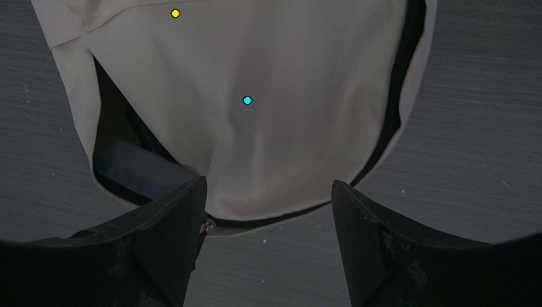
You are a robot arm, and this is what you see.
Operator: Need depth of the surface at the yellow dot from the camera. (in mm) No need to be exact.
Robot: 194
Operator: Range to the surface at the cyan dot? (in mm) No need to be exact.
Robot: 208
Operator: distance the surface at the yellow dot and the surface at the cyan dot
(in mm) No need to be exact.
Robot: 79
